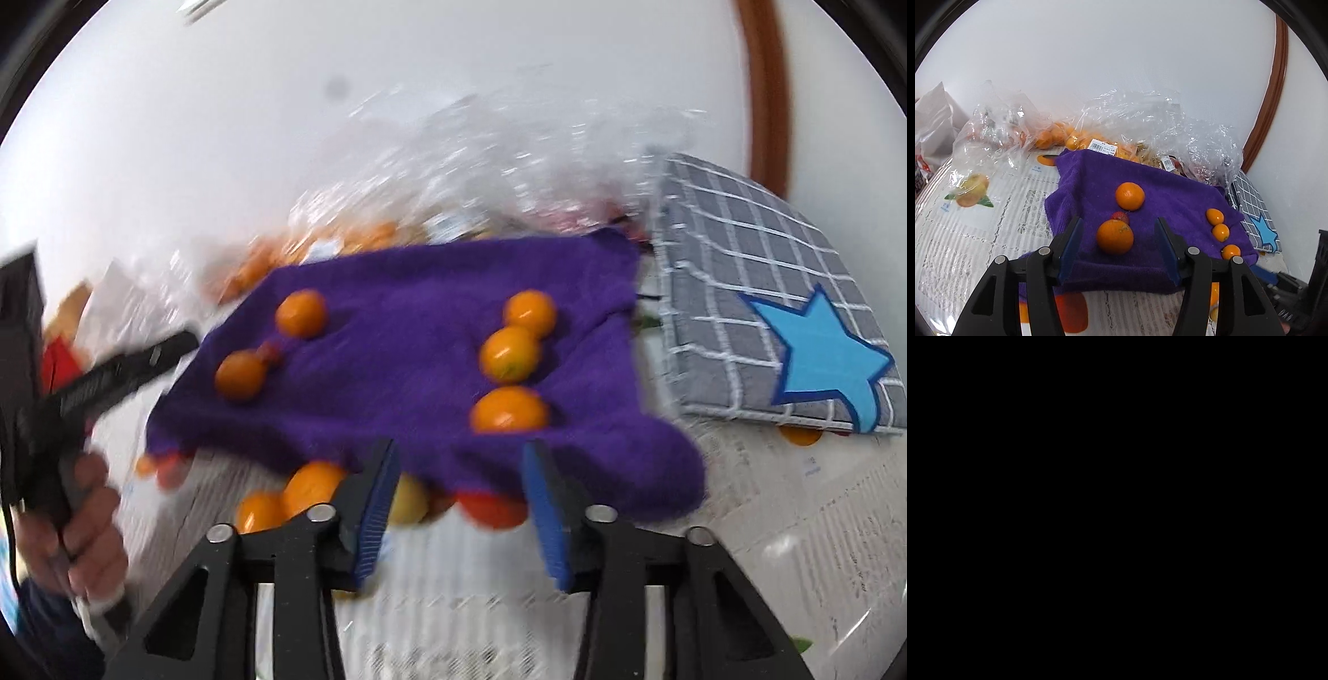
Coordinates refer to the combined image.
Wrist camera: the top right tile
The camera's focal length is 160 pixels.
the round orange mandarin at column 1115, row 237 span across: 4.1 cm
camera proximity the purple terry towel at column 1173, row 196 vs the round orange mandarin at column 1115, row 237: the round orange mandarin
